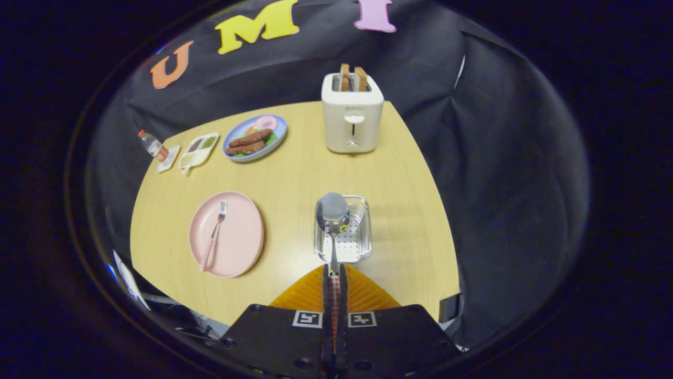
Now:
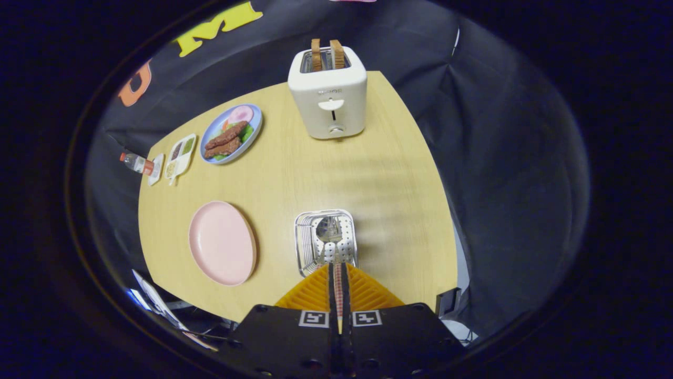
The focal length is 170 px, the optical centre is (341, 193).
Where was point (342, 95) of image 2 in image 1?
[363, 113]
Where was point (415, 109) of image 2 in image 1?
[419, 141]
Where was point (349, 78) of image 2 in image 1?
[370, 99]
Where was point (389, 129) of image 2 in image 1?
[396, 151]
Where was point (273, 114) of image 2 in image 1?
[296, 127]
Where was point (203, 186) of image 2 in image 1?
[217, 180]
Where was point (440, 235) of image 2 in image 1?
[441, 241]
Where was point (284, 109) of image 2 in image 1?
[305, 125]
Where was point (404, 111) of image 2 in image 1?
[410, 137]
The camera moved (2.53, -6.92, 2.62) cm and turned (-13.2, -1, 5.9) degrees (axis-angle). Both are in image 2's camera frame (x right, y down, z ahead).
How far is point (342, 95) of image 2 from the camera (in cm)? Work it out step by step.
Same point in image 1: (363, 113)
Lens distortion: too large to triangulate
Depth ~ 21.2 cm
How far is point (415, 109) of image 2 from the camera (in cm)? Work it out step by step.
Same point in image 1: (419, 141)
Lens distortion: too large to triangulate
Depth ~ 70.4 cm
